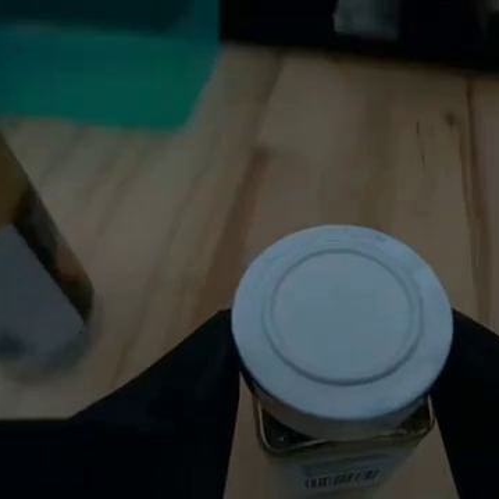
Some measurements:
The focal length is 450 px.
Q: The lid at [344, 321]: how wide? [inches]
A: Around 1.7 in across.
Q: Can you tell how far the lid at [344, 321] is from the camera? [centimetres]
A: Depth: 8.8 cm.
